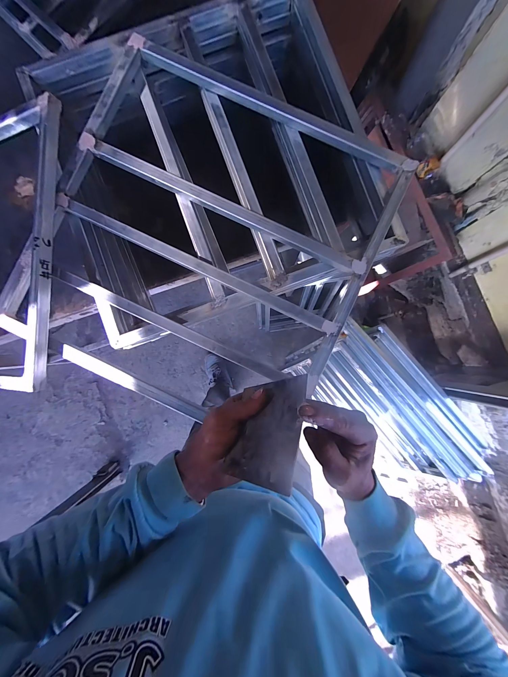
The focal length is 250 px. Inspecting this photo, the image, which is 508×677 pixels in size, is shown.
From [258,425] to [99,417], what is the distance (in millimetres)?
1364

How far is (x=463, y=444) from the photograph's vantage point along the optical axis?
767 millimetres

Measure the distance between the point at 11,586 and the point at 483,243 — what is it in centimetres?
122.3

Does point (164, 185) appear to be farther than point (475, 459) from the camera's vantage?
No

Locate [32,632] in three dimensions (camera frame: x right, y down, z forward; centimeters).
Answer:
(-20.0, 26.6, 22.4)

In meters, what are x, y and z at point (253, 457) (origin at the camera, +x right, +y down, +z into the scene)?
(0.000, 0.123, 0.257)

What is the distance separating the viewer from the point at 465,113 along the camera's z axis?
0.66m

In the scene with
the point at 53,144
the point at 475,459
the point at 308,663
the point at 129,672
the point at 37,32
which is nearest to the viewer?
the point at 129,672

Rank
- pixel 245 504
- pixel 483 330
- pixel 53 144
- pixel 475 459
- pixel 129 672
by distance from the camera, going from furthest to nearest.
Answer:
pixel 483 330
pixel 475 459
pixel 53 144
pixel 245 504
pixel 129 672

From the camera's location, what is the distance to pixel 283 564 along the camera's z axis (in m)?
0.26

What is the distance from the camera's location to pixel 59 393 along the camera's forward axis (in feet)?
4.34

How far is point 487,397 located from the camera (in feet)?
2.25

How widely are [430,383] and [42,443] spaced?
6.077ft

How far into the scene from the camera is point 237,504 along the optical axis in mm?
338

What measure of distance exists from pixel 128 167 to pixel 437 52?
917 mm

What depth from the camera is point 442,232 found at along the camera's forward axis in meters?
0.82

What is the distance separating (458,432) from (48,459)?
6.043 feet

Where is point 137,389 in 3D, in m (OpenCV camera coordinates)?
(-0.191, 0.084, 0.408)

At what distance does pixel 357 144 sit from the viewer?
1.426 ft

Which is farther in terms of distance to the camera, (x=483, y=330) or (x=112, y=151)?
(x=483, y=330)

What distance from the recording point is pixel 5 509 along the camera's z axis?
131.5cm

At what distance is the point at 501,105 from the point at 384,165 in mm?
448

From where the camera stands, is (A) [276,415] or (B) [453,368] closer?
(A) [276,415]
